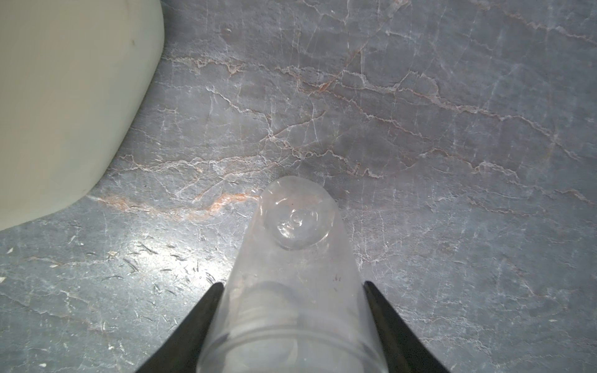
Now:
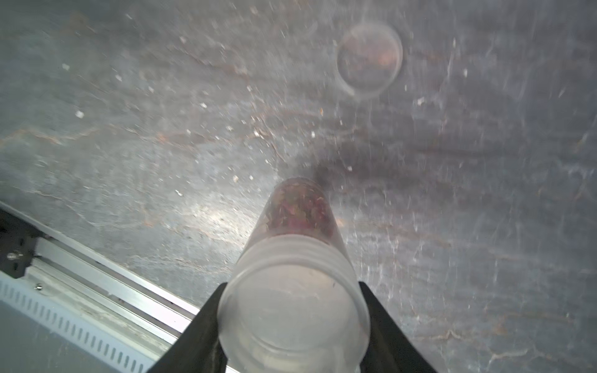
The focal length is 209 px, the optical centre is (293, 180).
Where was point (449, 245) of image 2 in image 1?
out of view
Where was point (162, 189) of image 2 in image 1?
out of view
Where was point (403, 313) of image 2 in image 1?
out of view
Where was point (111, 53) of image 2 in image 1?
out of view
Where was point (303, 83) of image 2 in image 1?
hidden
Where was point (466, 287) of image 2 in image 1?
out of view
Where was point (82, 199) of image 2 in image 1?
out of view
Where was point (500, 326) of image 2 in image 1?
out of view
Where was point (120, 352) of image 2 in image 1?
out of view
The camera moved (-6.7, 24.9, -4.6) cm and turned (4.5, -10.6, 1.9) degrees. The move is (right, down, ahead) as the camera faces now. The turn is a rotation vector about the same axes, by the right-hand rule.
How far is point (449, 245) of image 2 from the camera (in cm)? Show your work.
In image 1: out of view, so can't triangulate
Depth by eye ~ 21.9 cm
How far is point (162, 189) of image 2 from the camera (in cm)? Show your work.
In image 1: out of view, so can't triangulate
Depth by eye ~ 25.9 cm
